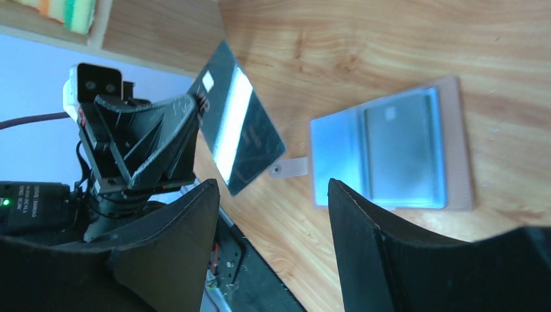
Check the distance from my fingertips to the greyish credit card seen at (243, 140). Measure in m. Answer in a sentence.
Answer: The fingertips are 0.037 m from the greyish credit card.
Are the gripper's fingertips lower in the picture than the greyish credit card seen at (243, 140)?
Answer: Yes.
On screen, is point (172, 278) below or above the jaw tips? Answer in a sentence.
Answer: In the photo, point (172, 278) is below the jaw tips.
